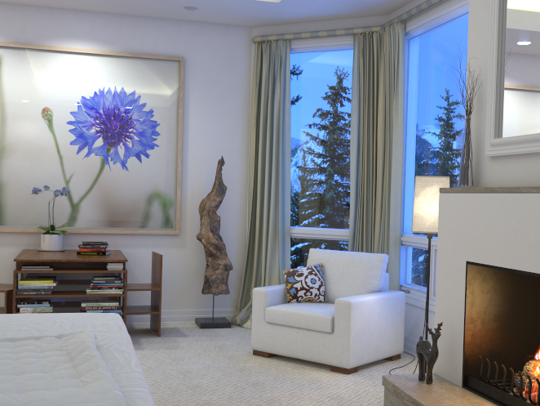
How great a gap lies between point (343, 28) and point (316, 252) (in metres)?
1.88

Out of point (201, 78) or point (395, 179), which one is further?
point (201, 78)

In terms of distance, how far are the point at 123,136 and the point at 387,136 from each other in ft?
6.96

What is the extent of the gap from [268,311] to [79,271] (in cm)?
133

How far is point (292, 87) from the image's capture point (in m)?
6.07

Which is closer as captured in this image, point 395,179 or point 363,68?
point 395,179

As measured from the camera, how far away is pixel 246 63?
20.2 ft

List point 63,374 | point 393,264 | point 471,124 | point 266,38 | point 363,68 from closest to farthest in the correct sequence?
point 63,374, point 471,124, point 393,264, point 363,68, point 266,38

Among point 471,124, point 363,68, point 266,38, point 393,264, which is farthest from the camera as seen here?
point 266,38

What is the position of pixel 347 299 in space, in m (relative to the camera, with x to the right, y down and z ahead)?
(0.47, 0.59, 4.37)

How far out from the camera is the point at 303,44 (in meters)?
5.92

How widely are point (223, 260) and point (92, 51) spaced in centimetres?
196

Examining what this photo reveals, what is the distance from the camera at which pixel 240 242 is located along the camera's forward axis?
20.2 feet

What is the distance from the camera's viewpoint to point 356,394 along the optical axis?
3.90 meters

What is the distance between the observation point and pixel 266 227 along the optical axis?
19.6 ft

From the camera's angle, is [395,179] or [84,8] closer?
[395,179]

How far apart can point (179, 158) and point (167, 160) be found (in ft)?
0.33

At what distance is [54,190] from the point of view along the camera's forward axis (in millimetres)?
5769

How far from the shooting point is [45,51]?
5741mm

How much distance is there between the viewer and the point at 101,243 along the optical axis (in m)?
5.34

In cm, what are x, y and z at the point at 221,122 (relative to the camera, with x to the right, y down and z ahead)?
(-41, -67, 612)

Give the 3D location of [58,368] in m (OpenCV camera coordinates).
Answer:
(-0.61, 0.48, 2.11)

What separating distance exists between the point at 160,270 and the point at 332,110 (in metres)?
1.89
